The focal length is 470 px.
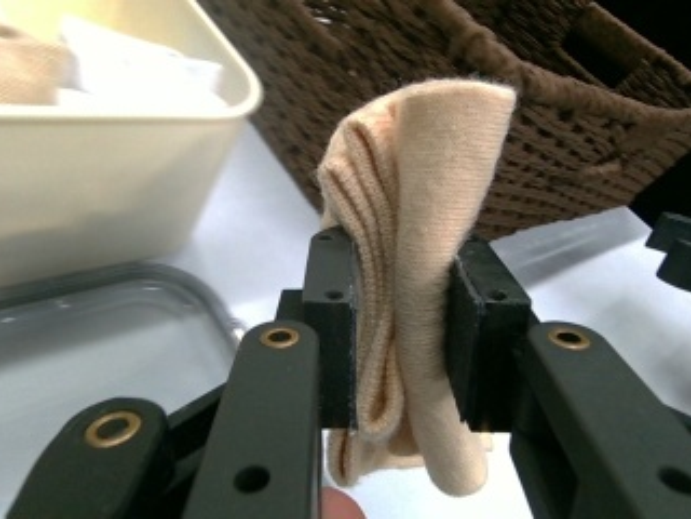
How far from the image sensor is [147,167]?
0.14m

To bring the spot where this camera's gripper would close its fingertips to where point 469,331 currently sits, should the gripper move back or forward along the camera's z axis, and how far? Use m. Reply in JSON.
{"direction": "back", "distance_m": 0.032}

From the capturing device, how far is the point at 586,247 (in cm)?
38.1

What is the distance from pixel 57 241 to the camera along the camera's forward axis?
0.485 ft

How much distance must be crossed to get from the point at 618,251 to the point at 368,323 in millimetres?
378

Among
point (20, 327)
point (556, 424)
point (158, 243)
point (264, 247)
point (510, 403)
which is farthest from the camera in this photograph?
point (264, 247)

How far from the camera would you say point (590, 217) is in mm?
424

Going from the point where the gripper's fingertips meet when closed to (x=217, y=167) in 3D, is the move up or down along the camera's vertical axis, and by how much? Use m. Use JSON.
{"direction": "up", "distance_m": 0.039}

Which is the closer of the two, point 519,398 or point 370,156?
point 519,398

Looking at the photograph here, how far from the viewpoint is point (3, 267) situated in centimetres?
14.4

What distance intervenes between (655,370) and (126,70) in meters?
0.35

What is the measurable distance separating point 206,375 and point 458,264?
112 millimetres

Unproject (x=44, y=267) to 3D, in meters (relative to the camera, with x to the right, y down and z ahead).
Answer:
(-0.100, 0.003, 0.155)

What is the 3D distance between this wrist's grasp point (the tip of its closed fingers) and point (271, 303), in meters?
0.10

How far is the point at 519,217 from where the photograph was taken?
12.58 inches

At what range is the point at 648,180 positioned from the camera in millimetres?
447

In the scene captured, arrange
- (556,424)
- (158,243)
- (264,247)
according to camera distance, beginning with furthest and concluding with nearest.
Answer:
(264,247) → (158,243) → (556,424)

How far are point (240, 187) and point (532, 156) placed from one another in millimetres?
149

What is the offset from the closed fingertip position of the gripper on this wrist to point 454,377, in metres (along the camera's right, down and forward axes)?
(0.010, 0.016, -0.023)

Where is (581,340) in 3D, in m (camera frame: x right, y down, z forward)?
(0.036, 0.012, 0.070)

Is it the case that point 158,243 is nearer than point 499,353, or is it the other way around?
point 499,353

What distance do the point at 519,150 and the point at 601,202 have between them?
0.796 ft

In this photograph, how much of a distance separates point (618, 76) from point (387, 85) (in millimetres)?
373

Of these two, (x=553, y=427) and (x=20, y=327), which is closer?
(x=553, y=427)

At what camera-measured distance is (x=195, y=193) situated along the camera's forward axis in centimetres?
17.0

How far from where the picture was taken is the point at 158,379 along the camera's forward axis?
0.523ft

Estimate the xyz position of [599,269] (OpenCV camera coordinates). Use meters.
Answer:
(0.200, 0.008, 0.367)
